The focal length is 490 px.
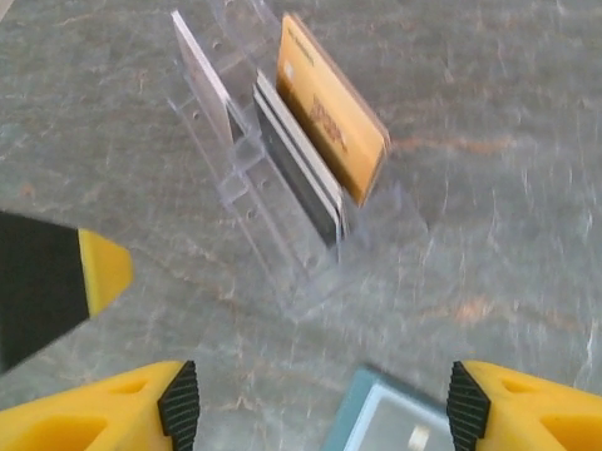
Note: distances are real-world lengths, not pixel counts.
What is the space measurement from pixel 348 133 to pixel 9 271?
141mm

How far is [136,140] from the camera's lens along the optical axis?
0.401 metres

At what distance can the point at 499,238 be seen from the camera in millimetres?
280

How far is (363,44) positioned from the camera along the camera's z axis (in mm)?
344

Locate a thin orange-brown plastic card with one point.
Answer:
(329,122)

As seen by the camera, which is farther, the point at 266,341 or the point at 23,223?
the point at 266,341

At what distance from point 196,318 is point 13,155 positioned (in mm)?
255

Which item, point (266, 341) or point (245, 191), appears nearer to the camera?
point (266, 341)

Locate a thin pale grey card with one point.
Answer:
(201, 78)

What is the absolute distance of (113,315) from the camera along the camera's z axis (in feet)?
1.208

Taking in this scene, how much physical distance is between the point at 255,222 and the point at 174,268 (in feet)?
0.227

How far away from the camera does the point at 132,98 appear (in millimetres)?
415

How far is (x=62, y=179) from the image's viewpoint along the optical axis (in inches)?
16.61

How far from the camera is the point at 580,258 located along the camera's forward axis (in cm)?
26.2

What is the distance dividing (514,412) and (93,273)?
17.1 cm

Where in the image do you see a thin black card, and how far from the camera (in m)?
(304, 178), 0.237 m

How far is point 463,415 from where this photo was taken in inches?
3.40

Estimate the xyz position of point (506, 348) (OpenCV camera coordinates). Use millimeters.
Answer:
(112, 67, 266)

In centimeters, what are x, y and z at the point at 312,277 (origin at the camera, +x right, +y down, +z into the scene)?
(0.8, 3.3, 31.7)
